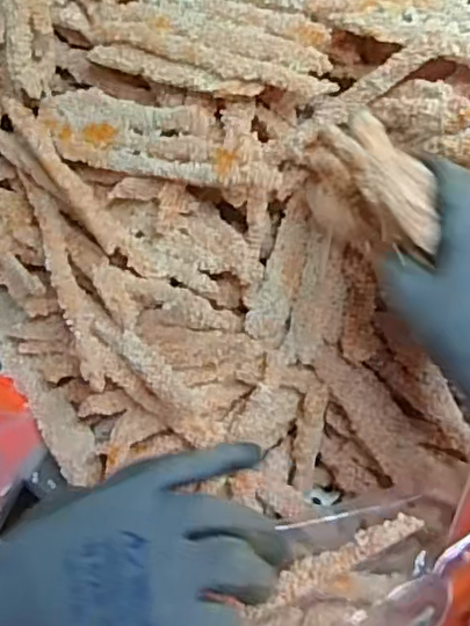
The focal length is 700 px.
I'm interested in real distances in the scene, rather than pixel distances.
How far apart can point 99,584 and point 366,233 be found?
0.960ft

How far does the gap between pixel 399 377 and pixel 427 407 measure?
0.091 feet

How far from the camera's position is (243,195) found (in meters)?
0.502

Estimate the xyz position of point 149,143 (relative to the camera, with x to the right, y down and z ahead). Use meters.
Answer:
(-0.063, -0.125, 0.499)

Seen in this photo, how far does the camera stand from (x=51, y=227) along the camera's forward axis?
518 mm

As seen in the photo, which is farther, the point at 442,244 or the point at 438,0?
the point at 438,0

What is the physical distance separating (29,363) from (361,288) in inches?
9.89

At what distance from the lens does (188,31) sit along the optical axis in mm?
478

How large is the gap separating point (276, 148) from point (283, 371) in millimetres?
157

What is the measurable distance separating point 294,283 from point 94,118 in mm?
195

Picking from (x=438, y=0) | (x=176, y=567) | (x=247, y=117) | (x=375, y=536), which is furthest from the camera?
(x=247, y=117)

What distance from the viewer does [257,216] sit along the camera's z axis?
0.507 metres

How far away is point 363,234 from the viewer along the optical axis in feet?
1.575

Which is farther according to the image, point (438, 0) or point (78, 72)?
point (78, 72)

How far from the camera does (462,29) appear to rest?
0.429m

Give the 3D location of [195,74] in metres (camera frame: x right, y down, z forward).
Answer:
(-0.028, -0.169, 0.480)

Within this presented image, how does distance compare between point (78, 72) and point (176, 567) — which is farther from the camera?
point (78, 72)

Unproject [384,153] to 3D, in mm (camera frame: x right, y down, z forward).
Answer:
(85, -91, 396)

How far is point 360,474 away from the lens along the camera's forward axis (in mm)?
522

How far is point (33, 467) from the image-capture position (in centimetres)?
49.3

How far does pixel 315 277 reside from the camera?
0.504 m

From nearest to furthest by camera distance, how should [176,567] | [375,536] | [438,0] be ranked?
[176,567] < [375,536] < [438,0]

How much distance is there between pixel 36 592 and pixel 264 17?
0.377 m
